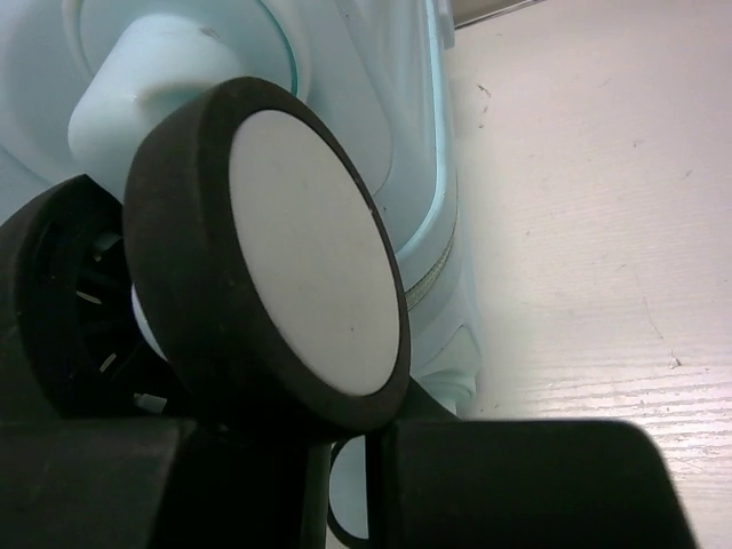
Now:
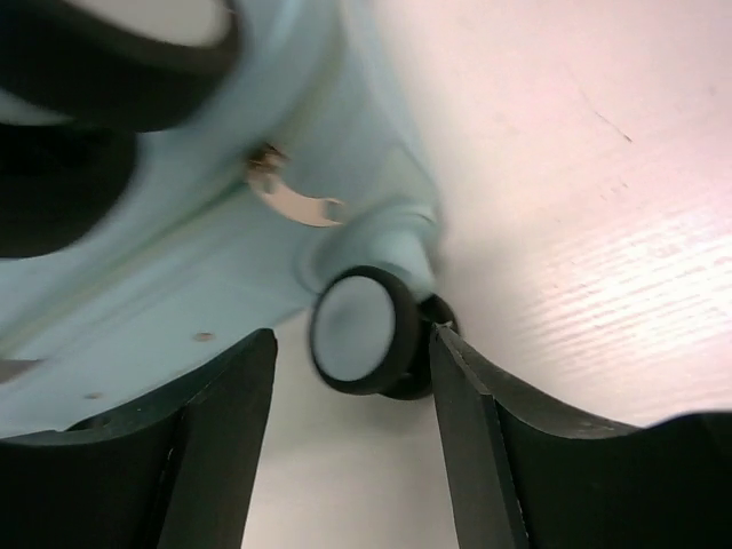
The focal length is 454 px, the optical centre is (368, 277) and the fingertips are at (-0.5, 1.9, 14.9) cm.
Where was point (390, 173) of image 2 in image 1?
[452, 349]
